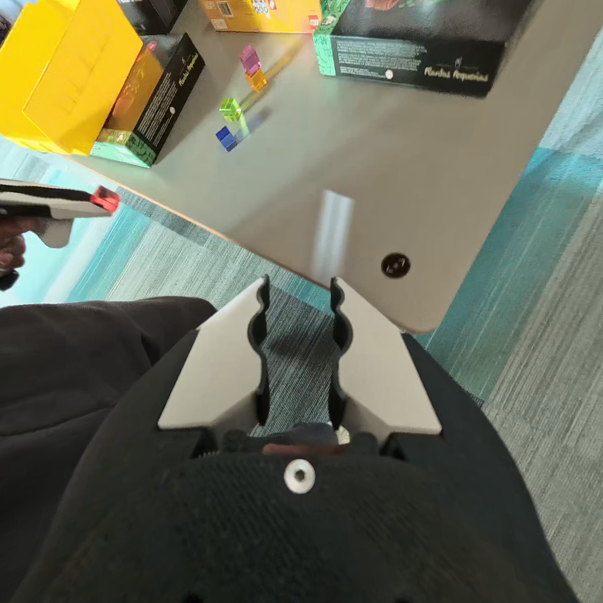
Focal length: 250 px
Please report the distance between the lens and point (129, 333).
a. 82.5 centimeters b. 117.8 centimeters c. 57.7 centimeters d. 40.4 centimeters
d.
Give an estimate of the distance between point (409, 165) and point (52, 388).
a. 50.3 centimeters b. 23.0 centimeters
a.
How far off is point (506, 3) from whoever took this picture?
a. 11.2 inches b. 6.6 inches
a.
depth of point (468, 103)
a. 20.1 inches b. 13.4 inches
b.
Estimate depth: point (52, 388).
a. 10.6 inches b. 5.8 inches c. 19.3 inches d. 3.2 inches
a.
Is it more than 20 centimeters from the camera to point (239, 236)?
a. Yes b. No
a.
